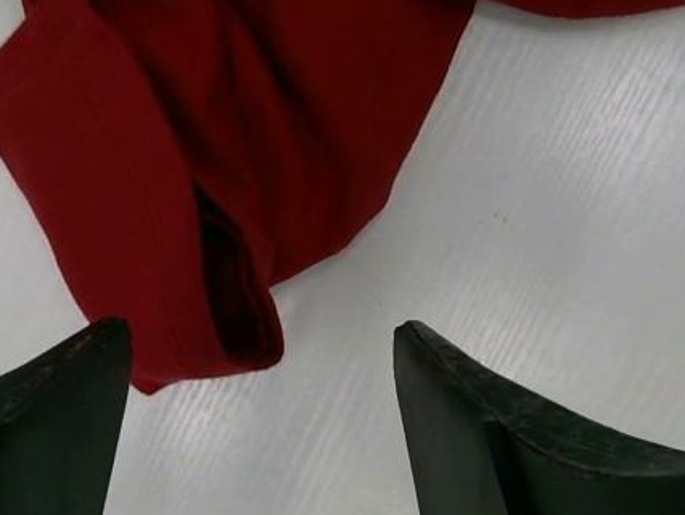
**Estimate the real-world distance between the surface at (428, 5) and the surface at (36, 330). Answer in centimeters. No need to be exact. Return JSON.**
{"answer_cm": 18}

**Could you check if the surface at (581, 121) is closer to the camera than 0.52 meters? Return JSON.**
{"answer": true}

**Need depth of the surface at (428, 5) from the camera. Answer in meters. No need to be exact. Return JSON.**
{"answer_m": 0.20}

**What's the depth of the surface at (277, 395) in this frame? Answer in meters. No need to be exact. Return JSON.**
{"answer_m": 0.22}

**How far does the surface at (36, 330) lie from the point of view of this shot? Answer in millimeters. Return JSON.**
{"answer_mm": 222}

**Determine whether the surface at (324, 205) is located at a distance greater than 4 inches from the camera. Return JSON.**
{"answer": true}

